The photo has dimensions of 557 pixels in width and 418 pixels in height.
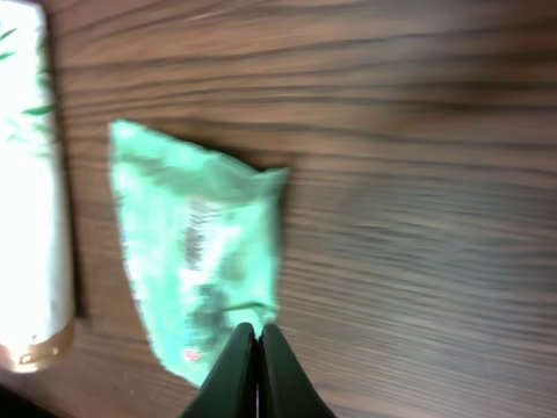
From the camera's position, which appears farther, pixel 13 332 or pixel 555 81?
pixel 13 332

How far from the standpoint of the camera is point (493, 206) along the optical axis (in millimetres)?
112

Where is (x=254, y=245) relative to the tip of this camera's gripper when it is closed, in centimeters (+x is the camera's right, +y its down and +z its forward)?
(-0.3, -2.0, 4.9)

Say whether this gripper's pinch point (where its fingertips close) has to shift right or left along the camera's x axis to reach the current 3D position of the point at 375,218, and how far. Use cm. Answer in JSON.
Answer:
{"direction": "right", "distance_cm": 3.9}

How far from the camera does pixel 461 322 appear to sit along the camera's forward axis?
0.136 metres

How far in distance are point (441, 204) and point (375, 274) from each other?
3.7cm

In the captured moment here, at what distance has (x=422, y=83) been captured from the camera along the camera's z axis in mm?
104

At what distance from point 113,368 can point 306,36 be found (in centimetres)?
28.2

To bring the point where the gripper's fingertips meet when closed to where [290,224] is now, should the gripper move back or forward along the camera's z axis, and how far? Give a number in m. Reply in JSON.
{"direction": "forward", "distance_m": 0.051}

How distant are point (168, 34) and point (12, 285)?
16.5cm

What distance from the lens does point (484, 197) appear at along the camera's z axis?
0.368ft

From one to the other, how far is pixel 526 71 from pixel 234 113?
0.084 m

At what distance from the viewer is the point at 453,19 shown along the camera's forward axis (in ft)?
0.310

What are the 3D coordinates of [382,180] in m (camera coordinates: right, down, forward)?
(0.033, -0.009, 0.122)

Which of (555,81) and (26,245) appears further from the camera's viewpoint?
(26,245)

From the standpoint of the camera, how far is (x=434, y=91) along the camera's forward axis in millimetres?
104

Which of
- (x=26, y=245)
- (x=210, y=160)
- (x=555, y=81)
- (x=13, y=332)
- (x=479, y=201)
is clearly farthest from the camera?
(x=13, y=332)

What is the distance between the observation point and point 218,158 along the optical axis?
139mm

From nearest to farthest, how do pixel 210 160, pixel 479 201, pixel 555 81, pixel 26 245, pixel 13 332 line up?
1. pixel 555 81
2. pixel 479 201
3. pixel 210 160
4. pixel 26 245
5. pixel 13 332

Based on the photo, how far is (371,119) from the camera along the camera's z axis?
0.374ft

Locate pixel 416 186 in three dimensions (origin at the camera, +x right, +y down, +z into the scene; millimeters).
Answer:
(42, -7, 119)

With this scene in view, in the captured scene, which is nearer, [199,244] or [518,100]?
[518,100]

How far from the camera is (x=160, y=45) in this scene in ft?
0.427

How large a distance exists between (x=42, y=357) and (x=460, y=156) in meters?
0.260

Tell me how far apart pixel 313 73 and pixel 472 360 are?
11.7 cm

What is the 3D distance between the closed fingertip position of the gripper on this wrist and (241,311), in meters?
0.068

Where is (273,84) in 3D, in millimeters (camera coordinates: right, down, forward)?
(-2, -40, 121)
